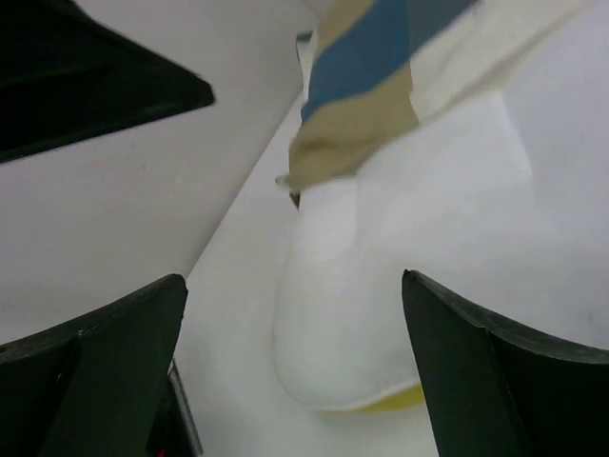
Q: From this vantage point, how far off is the surface at column 77, row 418?
A: I'd say 7.8cm.
Q: Find which of the surface at column 147, row 81 and the surface at column 508, row 409 lies farther from the camera.
A: The surface at column 147, row 81 is deeper.
Q: Along the viewing direction, how far away is the surface at column 174, row 69?
A: 14.6cm.
Q: Give me the range from the camera to the surface at column 227, row 255.
A: About 63.9cm from the camera.
Q: If I'm looking through this camera, how far away is the surface at column 24, row 286?
A: Somewhere near 66.3cm.
Q: Camera-to-surface at column 481, row 418 range?
A: It's about 8.2cm away.
Q: Checking: how far is the surface at column 24, row 286 from the surface at column 77, row 418?
A: My estimate is 74.9cm.
